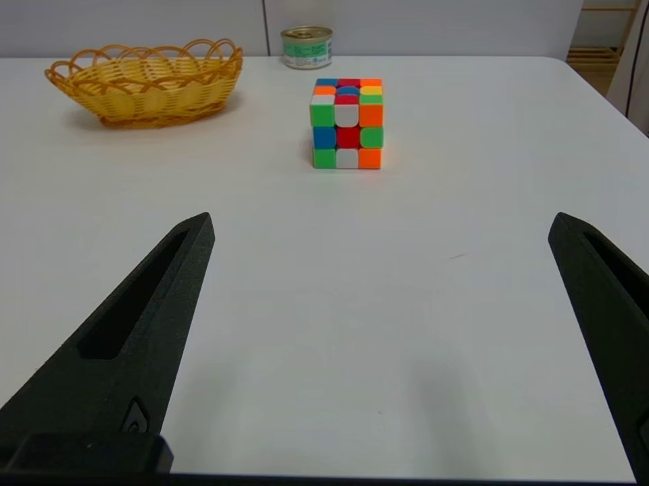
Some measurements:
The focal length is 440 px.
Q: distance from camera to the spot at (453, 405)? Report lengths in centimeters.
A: 21.2 cm.
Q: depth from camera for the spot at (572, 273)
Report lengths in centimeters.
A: 11.5 cm.
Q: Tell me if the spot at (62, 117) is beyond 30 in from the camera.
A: Nope.
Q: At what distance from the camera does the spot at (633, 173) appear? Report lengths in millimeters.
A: The camera is 366 mm from the spot at (633, 173).
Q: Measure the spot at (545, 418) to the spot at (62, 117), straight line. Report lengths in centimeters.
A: 52.1 cm or so.
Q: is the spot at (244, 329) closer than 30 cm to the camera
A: Yep.
